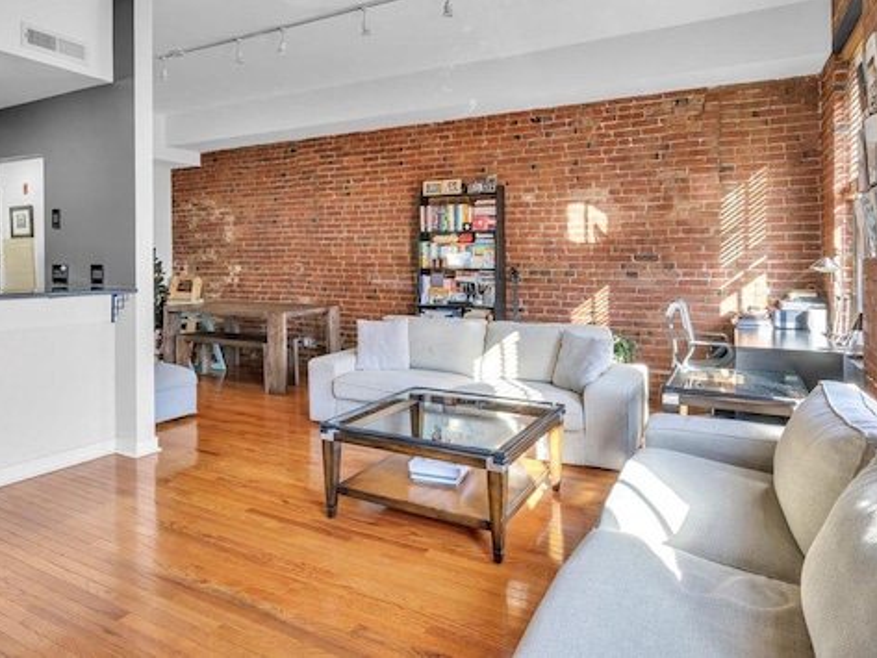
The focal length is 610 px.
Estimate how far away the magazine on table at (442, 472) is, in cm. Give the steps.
Opposite edges: (407, 464), (467, 475)
True size ≈ 28.2 cm
Size in pixels = sqrt((467 - 407)^2 + (475 - 464)^2) = 61 px
Distance = focal length * true size / size in pixels = 610 * 28.2 / 61 = 282.0 cm
